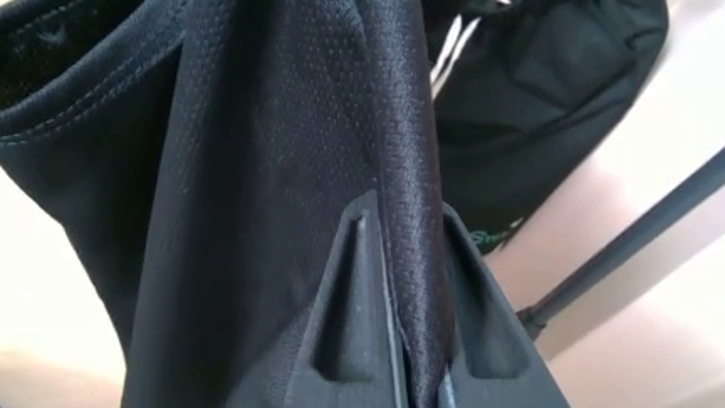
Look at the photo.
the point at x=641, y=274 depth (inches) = 25.6
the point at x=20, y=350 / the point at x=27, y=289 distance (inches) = 5.1
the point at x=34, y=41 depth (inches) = 6.3
